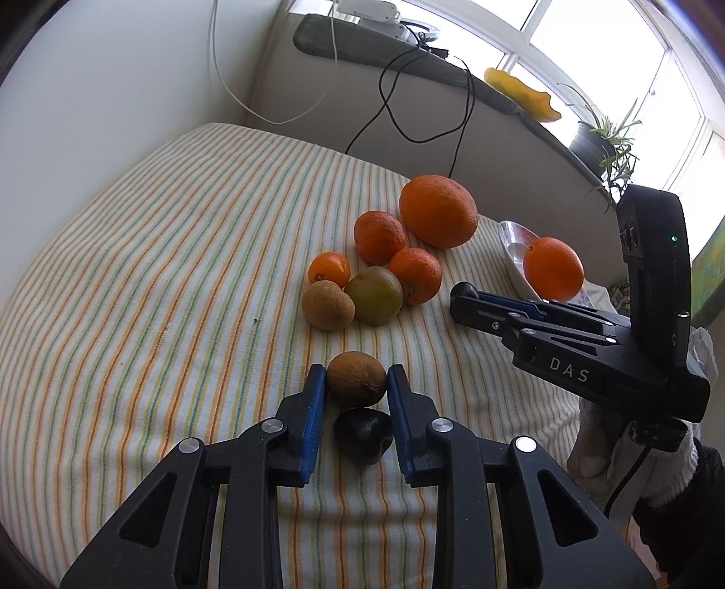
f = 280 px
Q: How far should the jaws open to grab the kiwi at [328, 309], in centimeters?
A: 2.6
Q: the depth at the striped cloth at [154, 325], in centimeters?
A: 10.7
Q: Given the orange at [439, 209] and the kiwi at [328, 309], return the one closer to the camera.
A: kiwi
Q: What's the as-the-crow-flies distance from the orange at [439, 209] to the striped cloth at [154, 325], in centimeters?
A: 20.3
